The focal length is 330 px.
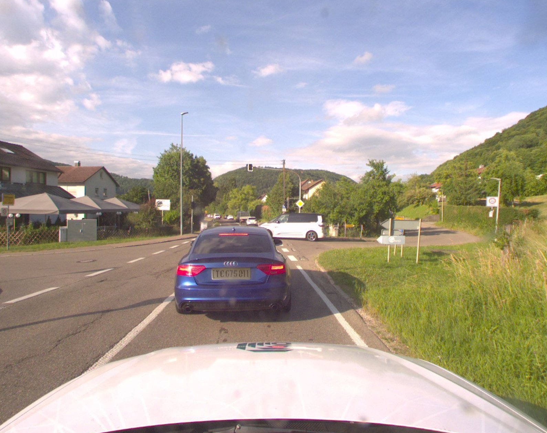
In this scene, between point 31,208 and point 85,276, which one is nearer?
point 85,276

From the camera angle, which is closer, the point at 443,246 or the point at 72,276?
the point at 72,276

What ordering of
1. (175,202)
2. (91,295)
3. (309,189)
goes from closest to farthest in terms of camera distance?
(91,295)
(175,202)
(309,189)

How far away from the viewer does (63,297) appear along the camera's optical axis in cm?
660

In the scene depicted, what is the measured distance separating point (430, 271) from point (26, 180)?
40292mm

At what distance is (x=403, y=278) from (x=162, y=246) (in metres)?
14.8

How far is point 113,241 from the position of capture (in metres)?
21.4

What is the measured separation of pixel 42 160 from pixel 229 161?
923 inches

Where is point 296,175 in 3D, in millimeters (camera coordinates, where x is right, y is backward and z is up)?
(2107, -31214, 3729)

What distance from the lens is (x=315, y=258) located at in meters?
11.7

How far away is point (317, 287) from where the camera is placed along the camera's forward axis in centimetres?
728

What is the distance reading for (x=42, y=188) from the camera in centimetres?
3626

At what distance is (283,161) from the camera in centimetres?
5158

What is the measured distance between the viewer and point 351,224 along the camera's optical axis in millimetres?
27381

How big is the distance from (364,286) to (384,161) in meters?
22.7

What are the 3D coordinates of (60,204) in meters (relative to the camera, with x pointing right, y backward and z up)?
(-16.04, -24.47, 0.88)

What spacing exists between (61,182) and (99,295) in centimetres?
5026

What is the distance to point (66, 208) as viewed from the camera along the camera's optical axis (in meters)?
24.1

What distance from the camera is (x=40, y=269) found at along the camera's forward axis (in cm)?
1139

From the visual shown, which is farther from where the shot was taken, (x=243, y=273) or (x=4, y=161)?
(x=4, y=161)

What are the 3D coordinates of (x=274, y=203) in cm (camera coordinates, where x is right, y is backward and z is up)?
(2, -5465, 215)

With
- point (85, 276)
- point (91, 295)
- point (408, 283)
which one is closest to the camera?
point (91, 295)

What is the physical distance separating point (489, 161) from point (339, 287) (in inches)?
2634
